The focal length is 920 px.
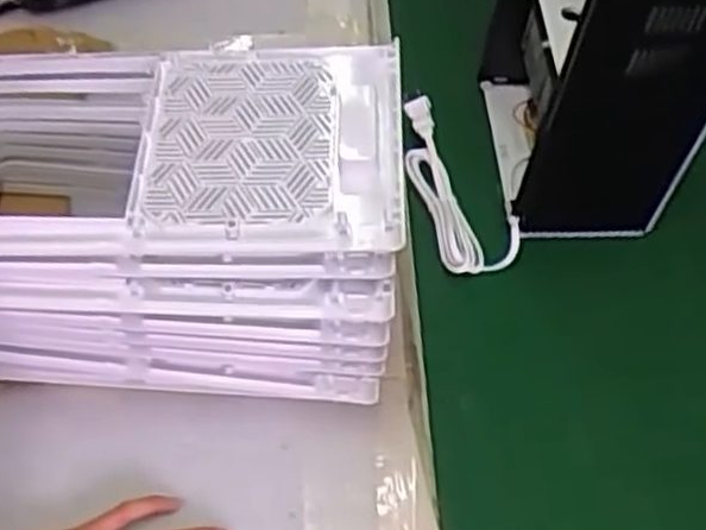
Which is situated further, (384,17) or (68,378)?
(384,17)

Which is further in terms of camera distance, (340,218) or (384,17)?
(384,17)

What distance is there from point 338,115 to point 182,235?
0.488 feet

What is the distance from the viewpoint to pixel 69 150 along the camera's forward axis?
30.19 inches

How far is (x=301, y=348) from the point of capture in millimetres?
671

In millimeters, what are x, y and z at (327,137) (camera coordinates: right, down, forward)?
(-19, -93, 669)

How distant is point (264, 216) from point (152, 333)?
0.123m

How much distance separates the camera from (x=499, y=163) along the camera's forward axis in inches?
37.19

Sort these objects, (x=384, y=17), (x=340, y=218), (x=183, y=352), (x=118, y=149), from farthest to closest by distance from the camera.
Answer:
1. (x=384, y=17)
2. (x=118, y=149)
3. (x=183, y=352)
4. (x=340, y=218)

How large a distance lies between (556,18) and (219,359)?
0.408m

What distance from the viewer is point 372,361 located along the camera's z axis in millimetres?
680

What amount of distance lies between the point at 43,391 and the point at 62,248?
0.175 meters

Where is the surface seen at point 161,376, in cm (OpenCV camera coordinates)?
(-14.8, 8.6, 71.2)

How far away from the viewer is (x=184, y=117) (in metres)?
0.680

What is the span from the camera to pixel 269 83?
2.308ft

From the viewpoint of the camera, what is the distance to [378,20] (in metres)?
1.052

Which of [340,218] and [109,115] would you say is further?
[109,115]

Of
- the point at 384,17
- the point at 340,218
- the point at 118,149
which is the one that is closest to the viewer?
the point at 340,218

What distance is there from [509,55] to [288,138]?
37.4cm

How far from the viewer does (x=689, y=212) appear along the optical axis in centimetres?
89.2

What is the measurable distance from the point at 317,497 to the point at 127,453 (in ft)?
0.505

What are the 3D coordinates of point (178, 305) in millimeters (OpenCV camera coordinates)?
(-122, 29, 642)

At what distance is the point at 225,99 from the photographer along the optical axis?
0.698 metres
